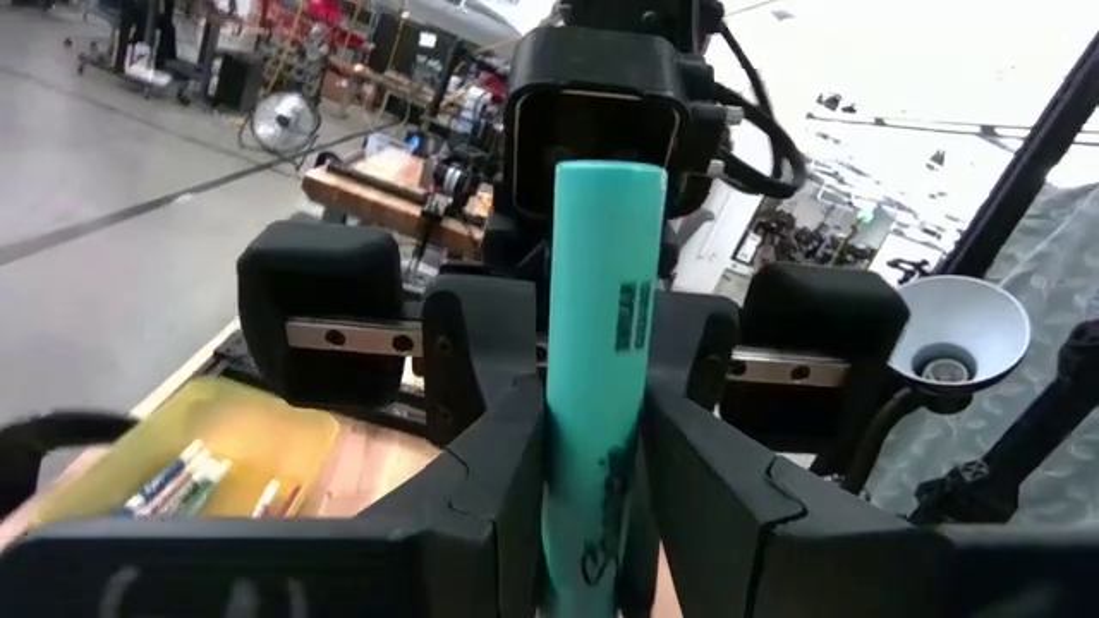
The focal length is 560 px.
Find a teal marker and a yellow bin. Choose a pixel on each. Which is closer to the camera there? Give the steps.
Teal marker: pixel (608, 191), depth ~ 8.3 cm
Yellow bin: pixel (272, 436), depth ~ 50.2 cm
Comparison: 8.3 < 50.2
Answer: teal marker
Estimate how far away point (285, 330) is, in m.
0.17
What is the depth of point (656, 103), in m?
0.15
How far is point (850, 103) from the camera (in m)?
4.87
